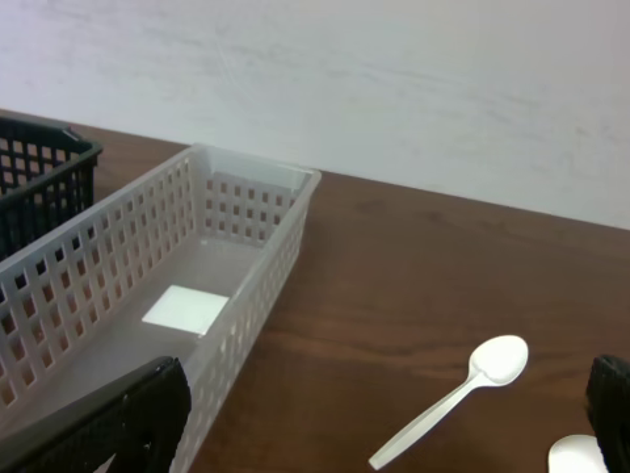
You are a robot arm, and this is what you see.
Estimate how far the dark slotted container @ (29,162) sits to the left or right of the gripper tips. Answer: left 30.4 cm
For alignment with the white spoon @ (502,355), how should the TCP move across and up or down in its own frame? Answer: right 9.8 cm; down 16.0 cm
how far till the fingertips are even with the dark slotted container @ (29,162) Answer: approximately 28.3 cm
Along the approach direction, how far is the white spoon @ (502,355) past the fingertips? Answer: approximately 20.1 cm
